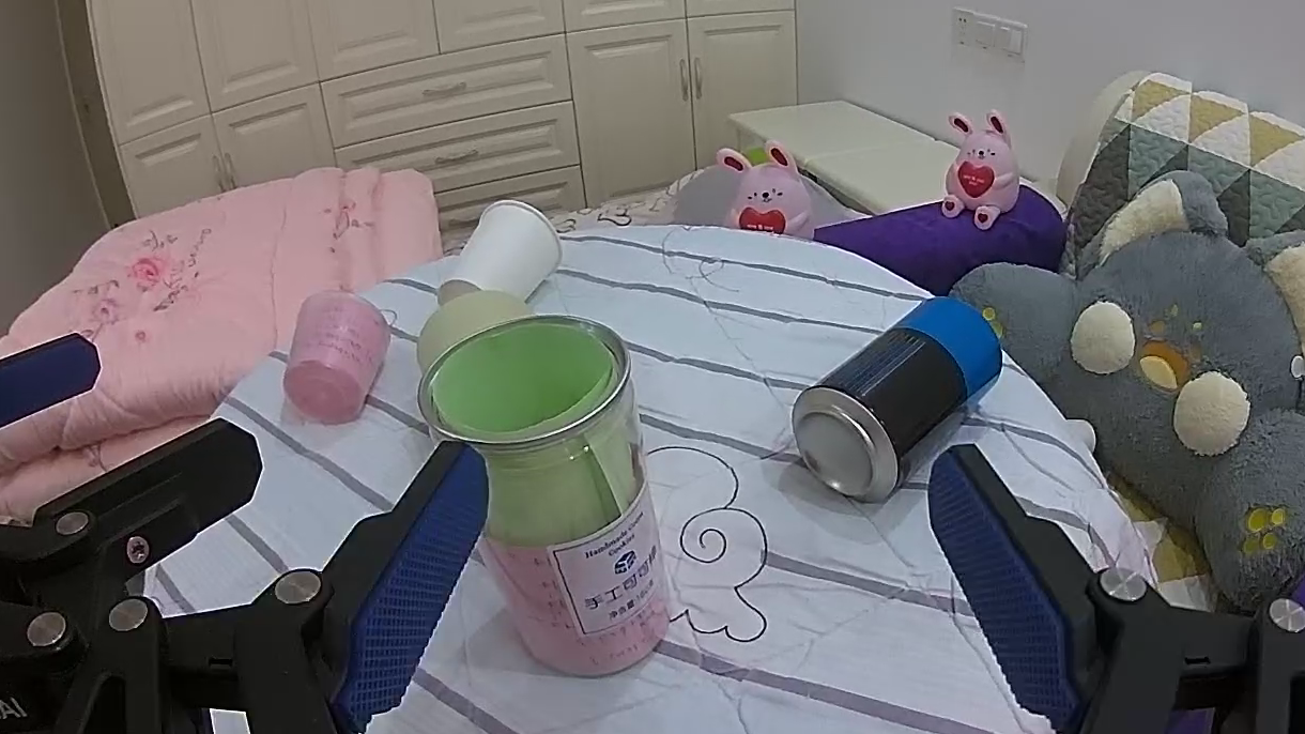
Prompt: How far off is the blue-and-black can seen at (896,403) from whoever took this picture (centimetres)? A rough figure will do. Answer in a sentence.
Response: The blue-and-black can seen at (896,403) sits 29 centimetres from the camera.

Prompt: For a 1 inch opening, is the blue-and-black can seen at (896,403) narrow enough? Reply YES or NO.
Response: NO

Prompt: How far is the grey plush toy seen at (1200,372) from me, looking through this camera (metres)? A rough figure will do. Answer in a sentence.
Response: The grey plush toy seen at (1200,372) sits 0.58 metres from the camera.

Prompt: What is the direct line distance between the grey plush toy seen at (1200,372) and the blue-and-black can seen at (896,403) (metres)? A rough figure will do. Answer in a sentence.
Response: The distance separating the grey plush toy seen at (1200,372) and the blue-and-black can seen at (896,403) is roughly 0.55 metres.

